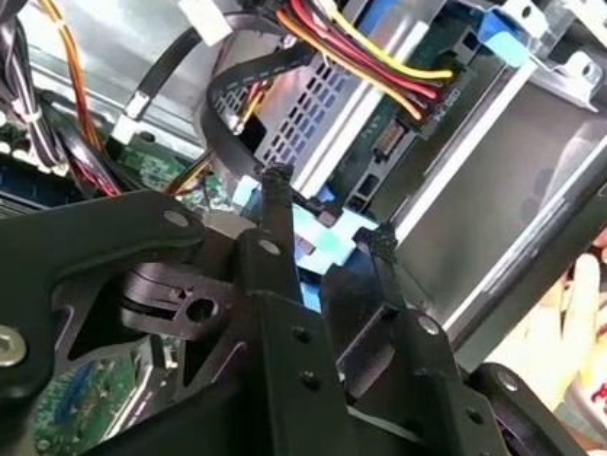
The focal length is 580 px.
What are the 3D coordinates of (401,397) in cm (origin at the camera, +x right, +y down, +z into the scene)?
(1.8, 3.1, 10.4)

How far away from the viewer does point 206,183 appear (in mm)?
279

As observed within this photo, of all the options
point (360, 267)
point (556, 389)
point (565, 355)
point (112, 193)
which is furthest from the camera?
point (556, 389)

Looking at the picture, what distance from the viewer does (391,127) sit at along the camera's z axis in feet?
0.636

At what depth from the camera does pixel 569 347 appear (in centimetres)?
46.8

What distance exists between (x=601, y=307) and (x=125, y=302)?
0.706 metres

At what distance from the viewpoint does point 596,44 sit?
0.188 meters

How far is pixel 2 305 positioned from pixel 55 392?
0.345m

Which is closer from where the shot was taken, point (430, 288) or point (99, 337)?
point (99, 337)

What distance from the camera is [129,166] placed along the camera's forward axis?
309 millimetres

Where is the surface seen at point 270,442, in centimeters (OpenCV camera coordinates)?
(-0.4, 2.6, 6.8)

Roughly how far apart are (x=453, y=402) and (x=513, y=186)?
0.182 meters

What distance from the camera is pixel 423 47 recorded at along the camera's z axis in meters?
0.188

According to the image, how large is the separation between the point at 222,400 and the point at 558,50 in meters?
0.174

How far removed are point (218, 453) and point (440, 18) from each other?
0.161 meters

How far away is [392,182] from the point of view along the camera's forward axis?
204mm

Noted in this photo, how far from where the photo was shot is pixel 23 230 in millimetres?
84

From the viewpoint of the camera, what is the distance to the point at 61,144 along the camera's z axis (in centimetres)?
23.6

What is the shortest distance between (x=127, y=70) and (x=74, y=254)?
23.8cm

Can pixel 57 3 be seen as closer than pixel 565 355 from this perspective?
Yes

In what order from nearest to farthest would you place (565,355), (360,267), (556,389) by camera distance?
(360,267)
(565,355)
(556,389)

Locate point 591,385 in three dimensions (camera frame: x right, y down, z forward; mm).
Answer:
(347, 190, 696)

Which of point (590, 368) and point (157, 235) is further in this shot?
point (590, 368)
